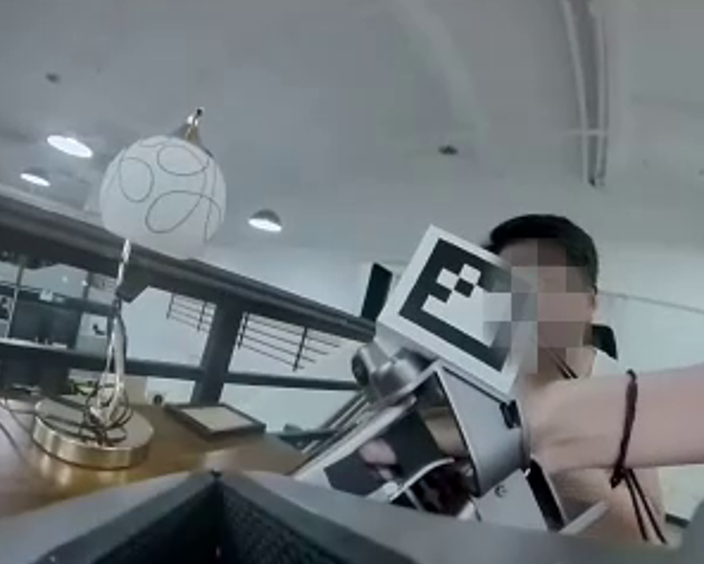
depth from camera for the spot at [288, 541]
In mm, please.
Close to 70 millimetres.
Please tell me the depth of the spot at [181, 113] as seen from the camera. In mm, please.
Close to 3721 millimetres.
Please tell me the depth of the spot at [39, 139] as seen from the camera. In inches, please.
148.9 inches, roughly.
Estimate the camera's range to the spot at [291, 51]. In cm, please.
297.7 centimetres.
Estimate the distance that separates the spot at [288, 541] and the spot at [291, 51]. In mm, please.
About 3645 millimetres, straight-line.
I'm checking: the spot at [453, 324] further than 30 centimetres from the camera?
nope
